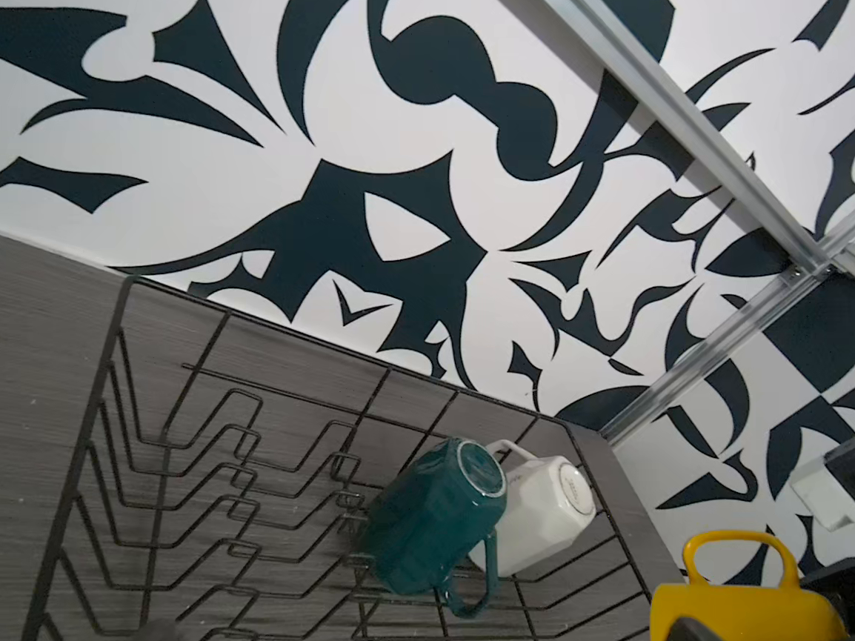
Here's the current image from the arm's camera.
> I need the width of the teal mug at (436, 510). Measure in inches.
3.8 in wide.
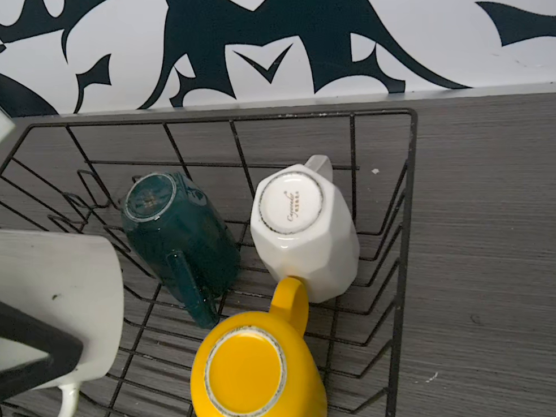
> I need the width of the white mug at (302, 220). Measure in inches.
2.8 in wide.
